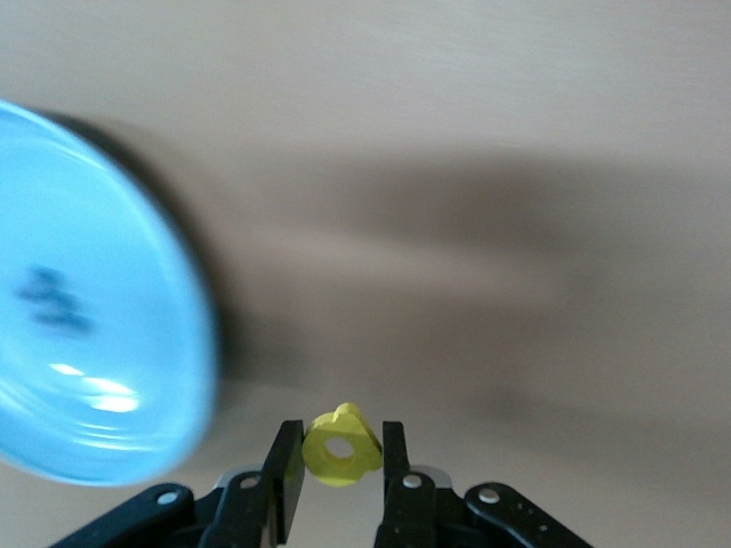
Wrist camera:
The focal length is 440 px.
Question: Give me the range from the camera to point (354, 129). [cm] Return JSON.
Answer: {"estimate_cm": 16.8}

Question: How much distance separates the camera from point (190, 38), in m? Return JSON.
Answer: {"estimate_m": 0.170}

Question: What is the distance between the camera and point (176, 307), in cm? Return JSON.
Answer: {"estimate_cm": 20.0}

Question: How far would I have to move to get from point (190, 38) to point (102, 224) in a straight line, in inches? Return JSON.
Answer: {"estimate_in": 3.5}

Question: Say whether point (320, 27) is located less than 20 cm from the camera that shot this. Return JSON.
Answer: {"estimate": true}

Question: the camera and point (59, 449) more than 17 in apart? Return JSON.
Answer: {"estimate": false}

